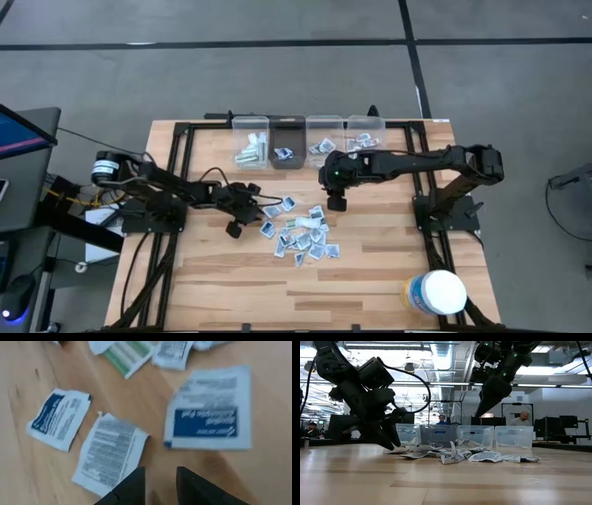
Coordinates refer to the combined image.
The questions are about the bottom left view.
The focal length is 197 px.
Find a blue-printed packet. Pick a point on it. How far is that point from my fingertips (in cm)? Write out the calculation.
Where the fingertips would meet: pixel (162, 477), depth ≈ 11.0 cm
Blue-printed packet: pixel (210, 417), depth ≈ 11.7 cm
Ahead = object depth - fingertip depth = 11.7 - 11.0 = 0.7 cm
Right of the fingertips ≈ 3.0 cm
Down from the fingertips ≈ -3.4 cm
Straight-line distance = sqrt(ahead^2 + right^2 + down^2) = sqrt(0.7^2 + 3.0^2 + (-3.4)^2) = 4.6 cm
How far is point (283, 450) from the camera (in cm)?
9.9
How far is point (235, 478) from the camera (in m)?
0.10
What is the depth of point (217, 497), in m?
0.07
